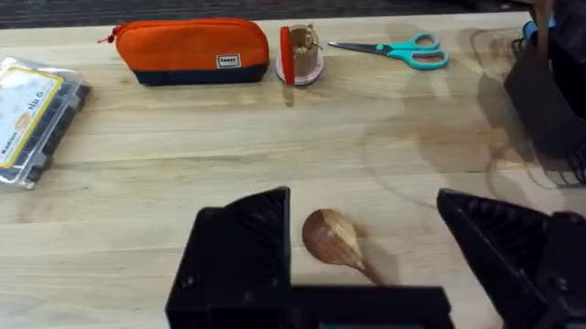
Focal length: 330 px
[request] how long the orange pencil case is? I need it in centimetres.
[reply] ~23 centimeters.
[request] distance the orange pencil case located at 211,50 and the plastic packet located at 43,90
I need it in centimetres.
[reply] ~27 centimeters.
